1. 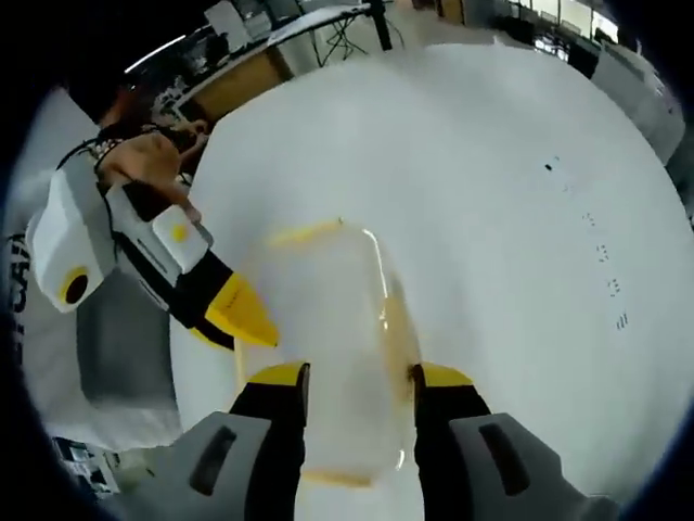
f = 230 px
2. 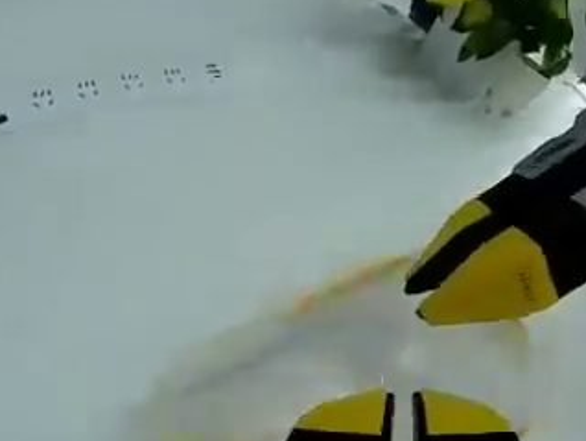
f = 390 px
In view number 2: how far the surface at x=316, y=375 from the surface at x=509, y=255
5.6 in
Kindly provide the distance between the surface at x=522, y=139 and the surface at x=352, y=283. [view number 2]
18.0 in
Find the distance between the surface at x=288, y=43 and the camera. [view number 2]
17.9 in
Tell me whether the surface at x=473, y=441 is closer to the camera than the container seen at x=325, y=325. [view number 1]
yep
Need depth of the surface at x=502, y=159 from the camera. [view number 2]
18.1 in
